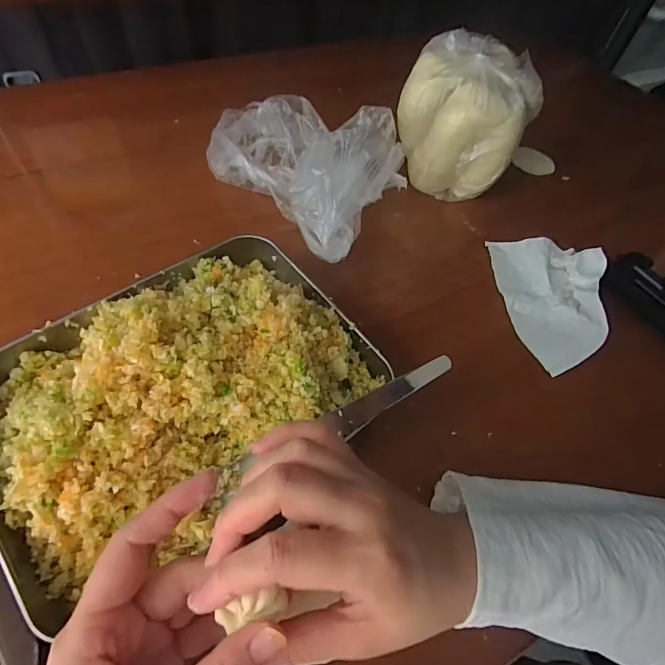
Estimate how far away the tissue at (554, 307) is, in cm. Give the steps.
Endpoints: (550, 239), (551, 377)
True span ≈ 13.0 cm
Apparent span = √((551 − 550)² + (377 − 239)²) = 138 px
Focal length ≈ 430 px
Distance from the camera = focal length × true span ÷ apparent span = 430 × 13.0 ÷ 138 = 40.5 cm
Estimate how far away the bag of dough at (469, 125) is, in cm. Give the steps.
Endpoints: (462, 28), (462, 201)
True span ≈ 19.5 cm
Apparent span = 201 − 28 = 173 px
Distance from the camera = focal length × true span ÷ apparent span = 430 × 19.5 ÷ 173 = 48.5 cm
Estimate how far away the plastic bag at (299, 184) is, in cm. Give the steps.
Endpoints: (206, 158), (404, 158)
True span ≈ 20.5 cm
Apparent span = 404 − 206 = 198 px
Distance from the camera = focal length × true span ÷ apparent span = 430 × 20.5 ÷ 198 = 44.5 cm
